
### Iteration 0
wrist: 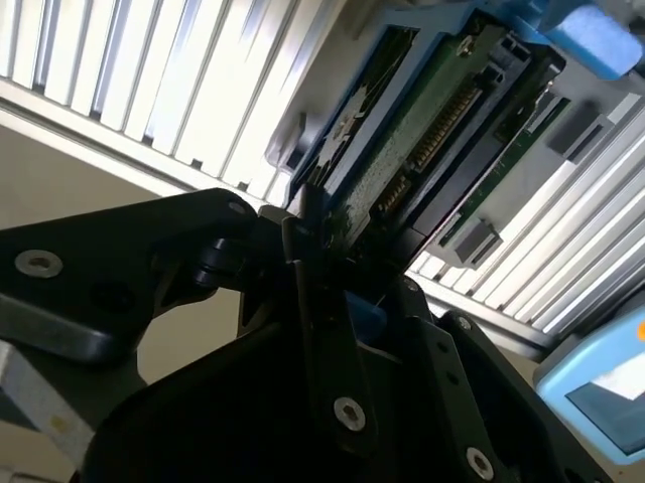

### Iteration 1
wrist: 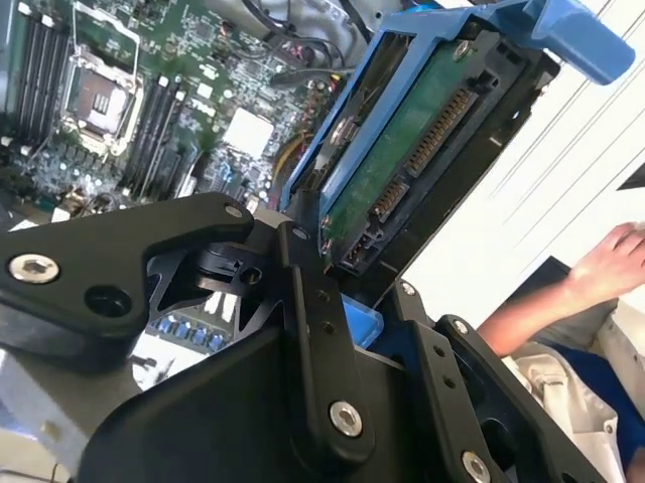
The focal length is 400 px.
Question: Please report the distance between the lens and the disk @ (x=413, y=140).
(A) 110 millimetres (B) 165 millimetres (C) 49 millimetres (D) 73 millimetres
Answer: A

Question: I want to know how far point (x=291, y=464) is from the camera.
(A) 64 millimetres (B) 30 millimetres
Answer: A

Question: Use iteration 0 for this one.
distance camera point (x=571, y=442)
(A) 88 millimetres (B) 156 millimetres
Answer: A

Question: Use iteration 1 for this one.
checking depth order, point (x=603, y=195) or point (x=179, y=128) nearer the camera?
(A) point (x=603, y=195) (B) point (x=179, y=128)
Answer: B

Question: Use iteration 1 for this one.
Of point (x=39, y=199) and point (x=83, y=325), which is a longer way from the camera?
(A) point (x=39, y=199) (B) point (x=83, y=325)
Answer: A

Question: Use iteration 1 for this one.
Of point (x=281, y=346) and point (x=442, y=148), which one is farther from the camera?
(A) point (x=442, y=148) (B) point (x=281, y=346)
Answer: A

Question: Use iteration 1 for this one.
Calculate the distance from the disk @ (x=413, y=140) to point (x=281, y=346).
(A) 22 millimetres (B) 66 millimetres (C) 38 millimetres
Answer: B

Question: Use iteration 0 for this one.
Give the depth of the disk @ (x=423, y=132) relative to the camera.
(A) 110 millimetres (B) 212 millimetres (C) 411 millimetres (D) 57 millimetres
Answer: A

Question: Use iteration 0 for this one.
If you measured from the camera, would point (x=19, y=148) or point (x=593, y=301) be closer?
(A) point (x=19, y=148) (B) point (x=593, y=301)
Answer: A

